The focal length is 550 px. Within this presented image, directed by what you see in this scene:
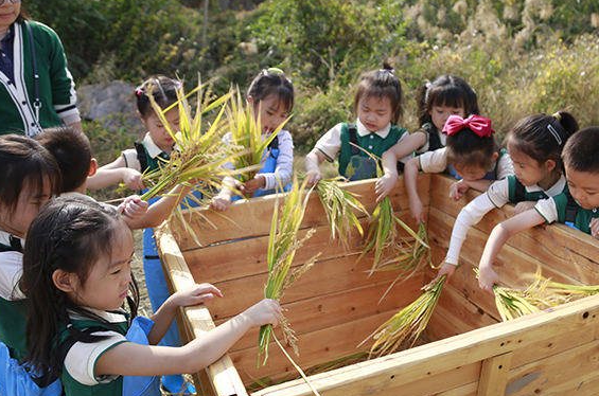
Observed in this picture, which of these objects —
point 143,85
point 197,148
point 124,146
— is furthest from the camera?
point 124,146

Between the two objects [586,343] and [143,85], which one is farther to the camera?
[143,85]

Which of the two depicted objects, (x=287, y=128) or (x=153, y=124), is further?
(x=287, y=128)

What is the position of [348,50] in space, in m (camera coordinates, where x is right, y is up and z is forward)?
(0.75, 2.25, 8.23)

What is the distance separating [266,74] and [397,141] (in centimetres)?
87

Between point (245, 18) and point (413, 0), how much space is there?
4.11m

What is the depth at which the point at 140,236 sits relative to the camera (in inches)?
211

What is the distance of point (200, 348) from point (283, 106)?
1846mm

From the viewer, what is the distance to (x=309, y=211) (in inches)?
114

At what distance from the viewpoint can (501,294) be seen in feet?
7.23

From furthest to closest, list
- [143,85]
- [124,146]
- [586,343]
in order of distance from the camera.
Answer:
[124,146], [143,85], [586,343]

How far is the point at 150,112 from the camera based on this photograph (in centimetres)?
289

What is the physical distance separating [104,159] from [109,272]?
484 cm

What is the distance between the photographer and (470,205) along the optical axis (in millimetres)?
2582

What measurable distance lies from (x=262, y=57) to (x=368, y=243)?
6840 millimetres

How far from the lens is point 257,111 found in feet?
10.8

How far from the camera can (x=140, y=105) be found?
117 inches

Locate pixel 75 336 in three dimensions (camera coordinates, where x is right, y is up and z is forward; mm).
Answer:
(-607, -377, 1598)

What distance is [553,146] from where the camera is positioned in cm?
232

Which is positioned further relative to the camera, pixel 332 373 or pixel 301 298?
pixel 301 298

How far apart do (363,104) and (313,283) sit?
1059mm

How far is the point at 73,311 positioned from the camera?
5.44ft

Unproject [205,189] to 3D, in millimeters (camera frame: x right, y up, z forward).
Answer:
(-450, 46, 2728)
